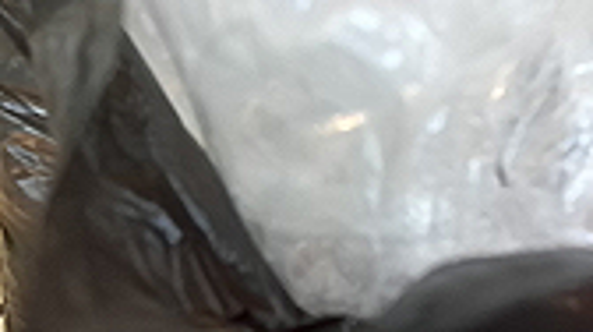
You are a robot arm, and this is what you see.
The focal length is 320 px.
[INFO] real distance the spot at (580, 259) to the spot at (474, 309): 0.07 m
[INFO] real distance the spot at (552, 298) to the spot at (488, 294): 0.02 m
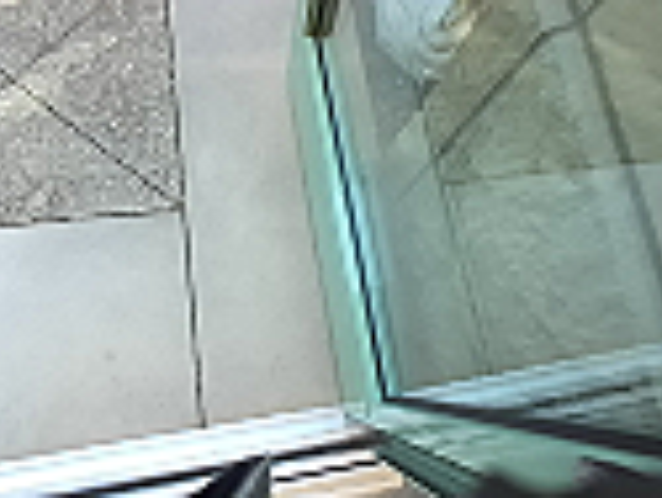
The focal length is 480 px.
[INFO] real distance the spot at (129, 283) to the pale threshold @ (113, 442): 0.34 m
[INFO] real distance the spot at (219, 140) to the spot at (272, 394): 0.63 m
